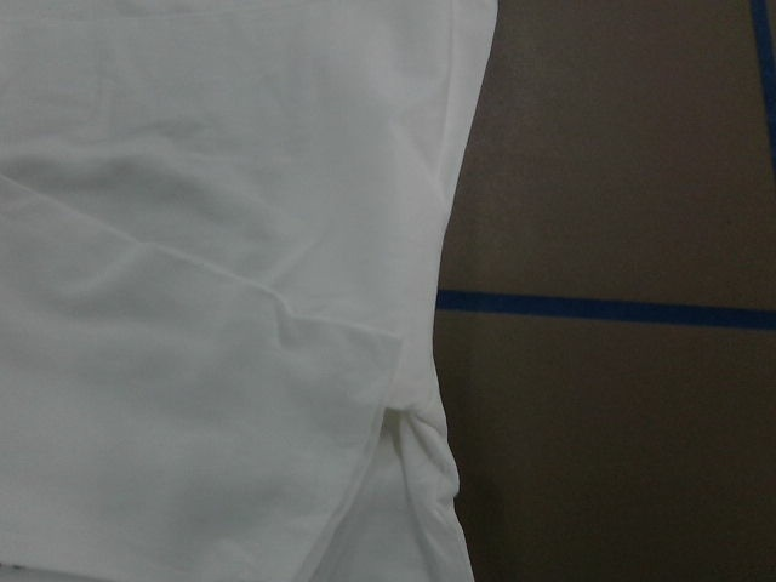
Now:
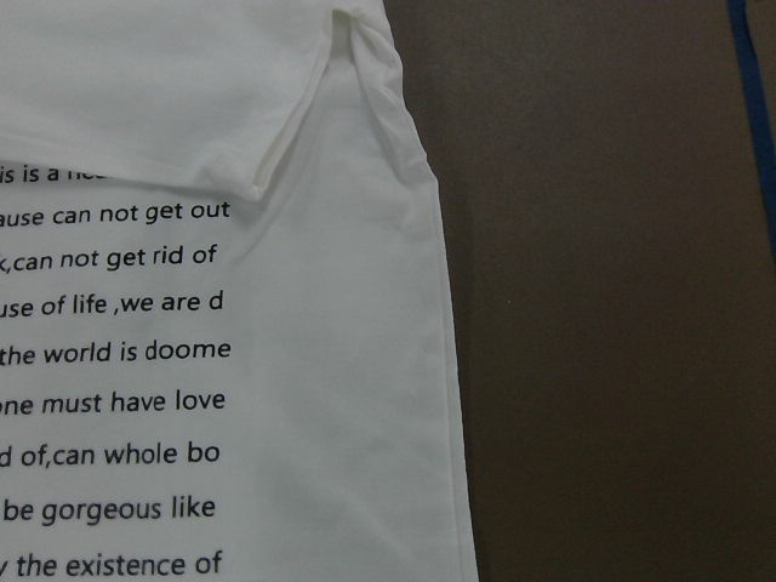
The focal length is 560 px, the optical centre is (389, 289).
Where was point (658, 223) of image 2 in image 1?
out of view
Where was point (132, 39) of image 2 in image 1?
[138, 398]
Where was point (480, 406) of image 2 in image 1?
out of view
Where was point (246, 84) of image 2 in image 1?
[272, 471]
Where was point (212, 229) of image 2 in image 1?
out of view
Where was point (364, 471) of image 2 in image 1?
out of view
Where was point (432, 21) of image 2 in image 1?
[489, 397]
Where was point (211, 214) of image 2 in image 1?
out of view
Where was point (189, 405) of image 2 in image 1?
out of view
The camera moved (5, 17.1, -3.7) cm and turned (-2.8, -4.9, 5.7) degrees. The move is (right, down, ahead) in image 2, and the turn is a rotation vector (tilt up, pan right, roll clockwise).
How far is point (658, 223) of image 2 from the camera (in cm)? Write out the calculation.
Same point in image 1: out of view, so can't triangulate
Depth ≈ 26.2 cm
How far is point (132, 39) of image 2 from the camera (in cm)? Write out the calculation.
Same point in image 1: (138, 398)
Lens distortion: small
Corrected for the turn = (138, 398) rotated by (2.8, 4.9, -5.7) degrees = (205, 388)
Parallax in y = 388 - 39 = 349 px
Pixels from centre = 388 - 289 = 99 px
Depth = (focal length · move down - pixels from centre · move ahead) / parallax = (560 · 17.1 - 99 · (-3.7)) / 349 = (9576 - (-366.3)) / 349 = 9942.3 / 349 = 28.5 cm
